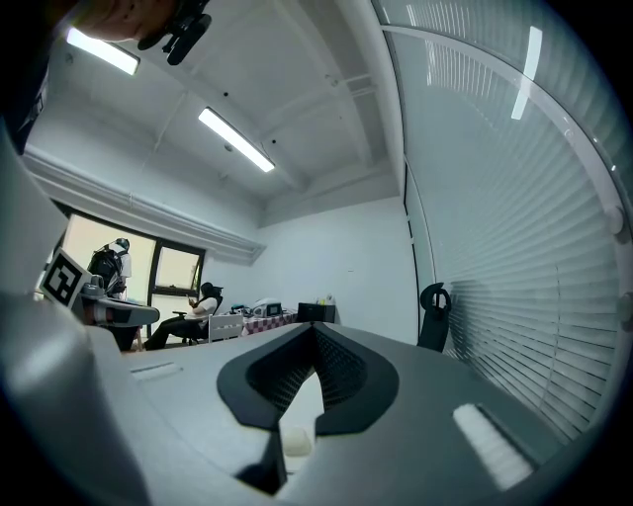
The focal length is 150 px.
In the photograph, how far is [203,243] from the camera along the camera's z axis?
250.0 centimetres

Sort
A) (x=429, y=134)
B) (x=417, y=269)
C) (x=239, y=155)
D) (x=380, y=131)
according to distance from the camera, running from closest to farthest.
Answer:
(x=429, y=134), (x=417, y=269), (x=380, y=131), (x=239, y=155)

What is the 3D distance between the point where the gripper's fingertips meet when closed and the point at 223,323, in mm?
1584

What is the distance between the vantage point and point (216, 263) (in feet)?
8.862

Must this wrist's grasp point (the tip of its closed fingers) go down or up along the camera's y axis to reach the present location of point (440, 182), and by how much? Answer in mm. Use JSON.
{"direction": "up", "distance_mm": 414}

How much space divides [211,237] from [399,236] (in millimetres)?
3317

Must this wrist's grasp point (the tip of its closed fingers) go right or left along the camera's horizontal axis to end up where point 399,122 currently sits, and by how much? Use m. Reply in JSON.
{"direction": "right", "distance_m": 0.723}

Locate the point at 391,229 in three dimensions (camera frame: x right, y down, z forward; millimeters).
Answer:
(1131, -295, 2055)

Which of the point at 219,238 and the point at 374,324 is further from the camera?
the point at 219,238

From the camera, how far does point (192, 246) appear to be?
8.044 feet

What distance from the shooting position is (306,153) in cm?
252.3

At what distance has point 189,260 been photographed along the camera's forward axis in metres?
2.461

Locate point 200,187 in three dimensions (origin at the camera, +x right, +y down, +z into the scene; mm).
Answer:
(-2207, -1205, 2329)

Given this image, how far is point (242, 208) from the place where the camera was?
127.73 inches

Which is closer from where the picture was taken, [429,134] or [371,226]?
[429,134]

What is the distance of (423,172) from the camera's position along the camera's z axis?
2.738 feet

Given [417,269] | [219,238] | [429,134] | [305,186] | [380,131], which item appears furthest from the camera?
[305,186]

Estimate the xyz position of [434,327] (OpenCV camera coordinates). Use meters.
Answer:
(0.575, 0.375, 0.551)

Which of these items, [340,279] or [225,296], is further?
[225,296]

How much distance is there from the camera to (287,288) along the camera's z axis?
272.9cm

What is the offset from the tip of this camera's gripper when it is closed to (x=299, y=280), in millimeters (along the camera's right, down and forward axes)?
(-276, 499, 2538)

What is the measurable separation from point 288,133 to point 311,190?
126.1 centimetres

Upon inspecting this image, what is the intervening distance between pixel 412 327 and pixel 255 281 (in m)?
3.091

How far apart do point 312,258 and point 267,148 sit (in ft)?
6.802

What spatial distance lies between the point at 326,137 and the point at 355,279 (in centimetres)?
239.7

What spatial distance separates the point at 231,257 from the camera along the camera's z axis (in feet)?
9.937

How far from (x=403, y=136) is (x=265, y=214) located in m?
3.394
